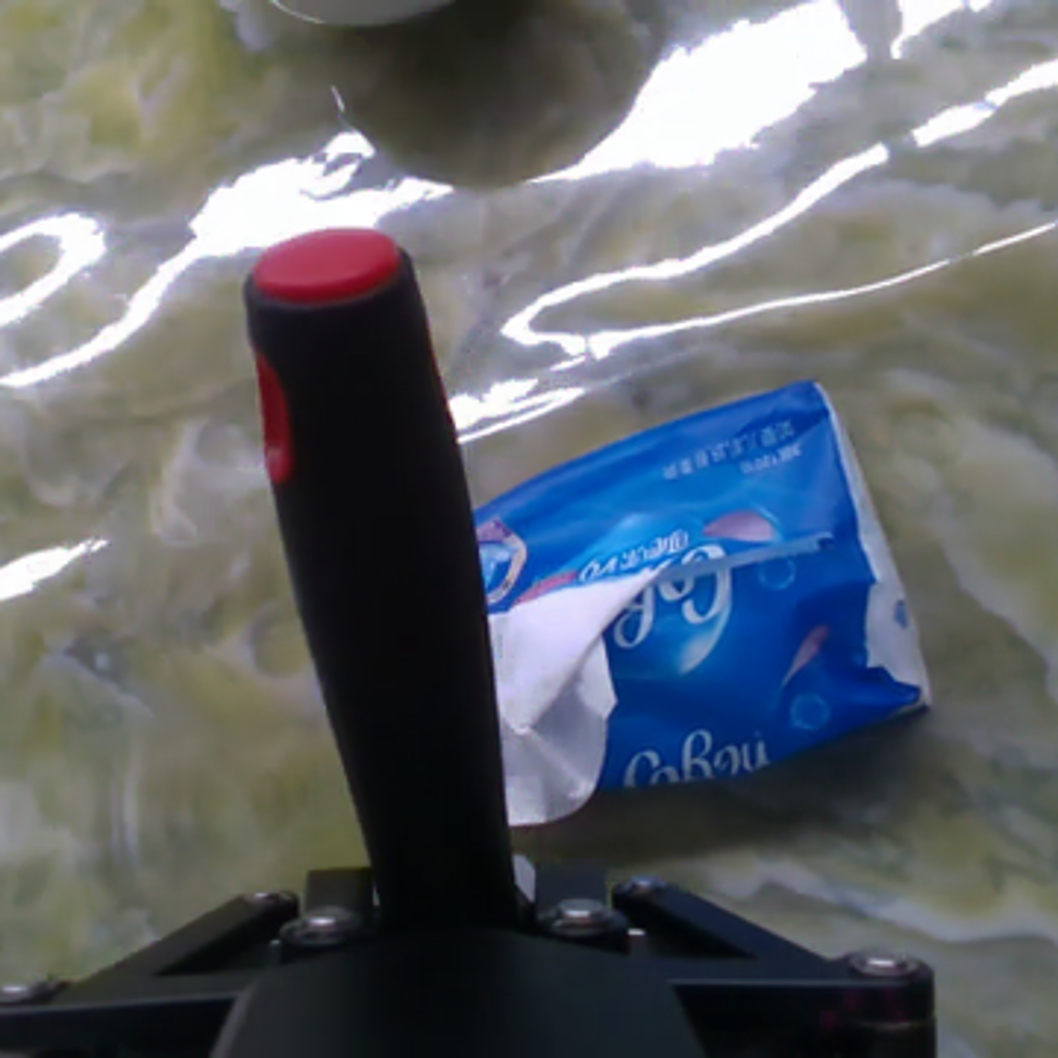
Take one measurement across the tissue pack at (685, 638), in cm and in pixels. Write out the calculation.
Real span ~ 10.6 cm
Endpoints: (621, 443), (731, 775)
Span in the image = sqrt((731 - 621)**2 + (775 - 443)**2) = 350 px
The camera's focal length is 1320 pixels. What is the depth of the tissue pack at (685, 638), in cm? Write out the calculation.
Depth = focal length * real span / span in the image = 1320 * 10.6 / 350 = 40.0 cm
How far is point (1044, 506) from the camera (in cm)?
39.1
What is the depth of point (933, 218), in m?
0.43
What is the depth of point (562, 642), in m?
0.38
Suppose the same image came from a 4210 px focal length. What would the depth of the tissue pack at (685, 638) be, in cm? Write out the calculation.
Depth = focal length * real span / span in the image = 4210 * 10.6 / 350 = 127.5 cm
